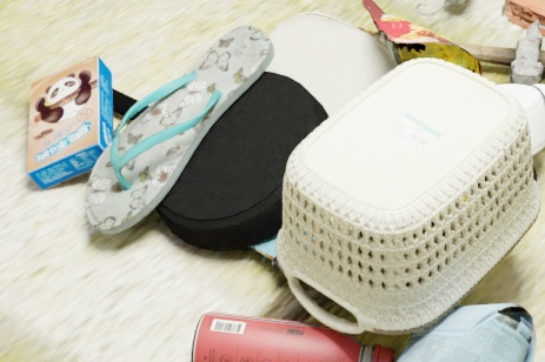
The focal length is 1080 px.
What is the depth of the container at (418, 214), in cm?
95.4
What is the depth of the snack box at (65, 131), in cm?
118.3
